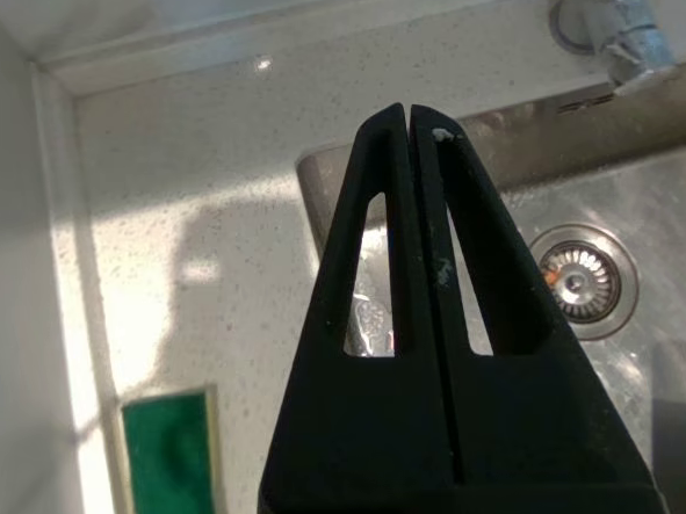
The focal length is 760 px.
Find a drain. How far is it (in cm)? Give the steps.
Location: (586, 268)
Opposite edges: (566, 225), (618, 329)
Size in pixels = √((618 − 566)² + (329 − 225)²) = 116 px
True size ≈ 11.1 cm
Depth = focal length × true size ÷ size in pixels = 760 × 11.1 ÷ 116 = 72.7 cm
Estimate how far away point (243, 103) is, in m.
0.583
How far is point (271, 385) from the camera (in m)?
0.506
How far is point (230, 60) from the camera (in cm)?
59.0
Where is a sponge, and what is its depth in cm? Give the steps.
Location: (168, 421)
Opposite edges: (131, 478), (212, 468)
Size in pixels = √((212 − 131)² + (478 − 468)²) = 82 px
True size ≈ 5.0 cm
Depth = focal length × true size ÷ size in pixels = 760 × 5.0 ÷ 82 = 46.3 cm
